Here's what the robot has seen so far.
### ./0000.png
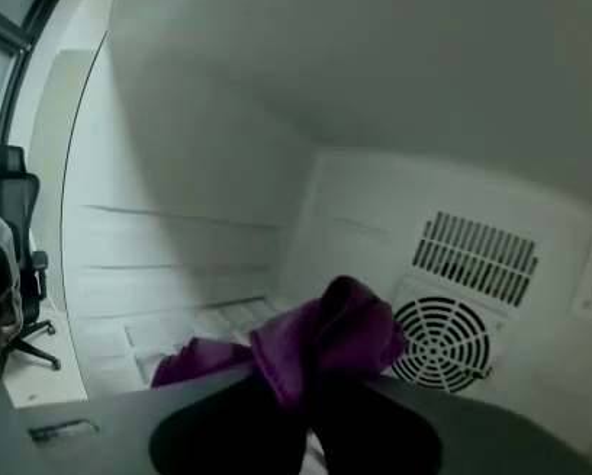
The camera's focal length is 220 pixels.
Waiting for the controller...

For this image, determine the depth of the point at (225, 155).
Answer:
Approx. 0.163m
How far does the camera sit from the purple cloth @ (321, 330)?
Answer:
Approx. 0.086m
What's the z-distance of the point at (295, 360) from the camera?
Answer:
Approx. 0.077m
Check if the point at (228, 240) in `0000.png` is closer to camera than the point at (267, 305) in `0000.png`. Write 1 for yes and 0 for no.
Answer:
1
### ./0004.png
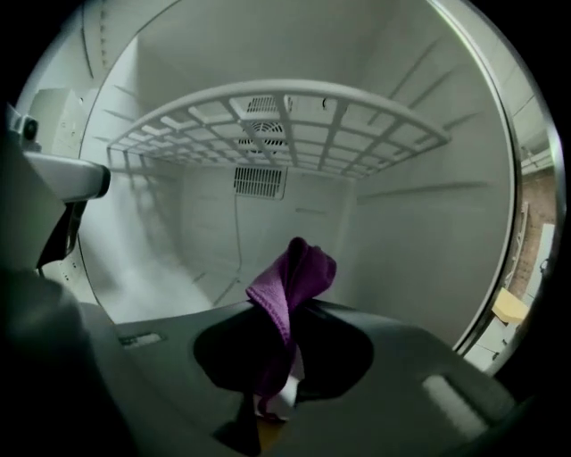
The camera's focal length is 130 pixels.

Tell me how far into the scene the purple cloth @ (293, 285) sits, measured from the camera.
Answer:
Approx. 0.091m
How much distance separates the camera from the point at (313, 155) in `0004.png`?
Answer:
Approx. 0.144m
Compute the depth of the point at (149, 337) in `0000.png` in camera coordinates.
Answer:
Approx. 0.159m
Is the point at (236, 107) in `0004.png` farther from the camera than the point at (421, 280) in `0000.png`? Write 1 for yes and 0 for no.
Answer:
0
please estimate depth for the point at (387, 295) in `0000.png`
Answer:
Approx. 0.175m
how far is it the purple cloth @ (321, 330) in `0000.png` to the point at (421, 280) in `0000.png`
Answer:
Approx. 0.113m
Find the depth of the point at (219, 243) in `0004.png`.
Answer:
Approx. 0.251m
